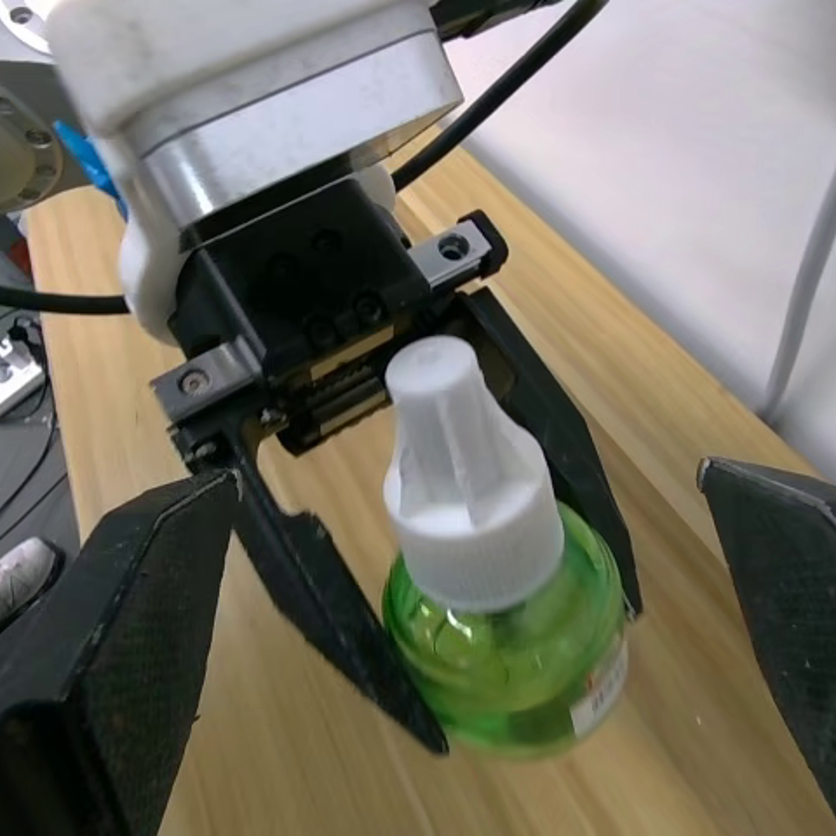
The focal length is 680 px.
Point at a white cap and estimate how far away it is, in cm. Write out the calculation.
Position in the image: (471, 500)
Edge pixels: (420, 342), (506, 606)
Apparent size = sqrt((506 - 420)**2 + (606 - 342)**2) = 278 px
Real size ~ 4.8 cm
Depth = focal length * real size / apparent size = 680 * 4.8 / 278 = 11.7 cm
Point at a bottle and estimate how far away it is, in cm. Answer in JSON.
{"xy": [502, 593], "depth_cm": 11.8}
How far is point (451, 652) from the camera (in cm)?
12.4
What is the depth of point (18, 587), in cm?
104.2
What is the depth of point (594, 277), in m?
0.38
